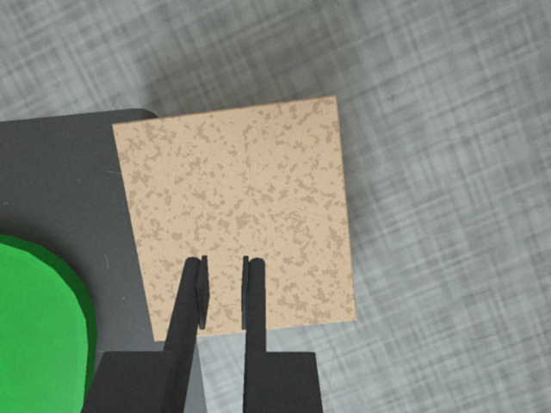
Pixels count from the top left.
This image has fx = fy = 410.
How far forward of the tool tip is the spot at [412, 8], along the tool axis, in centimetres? That'd be 13.4 centimetres.
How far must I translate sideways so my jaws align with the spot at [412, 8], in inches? That's 3.6 inches right.
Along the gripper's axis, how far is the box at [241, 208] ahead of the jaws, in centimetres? About 6.2 centimetres, forward only.
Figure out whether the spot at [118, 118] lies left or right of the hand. Should be left.
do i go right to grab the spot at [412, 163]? yes
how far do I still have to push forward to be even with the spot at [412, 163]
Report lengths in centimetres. 10.4 centimetres more.
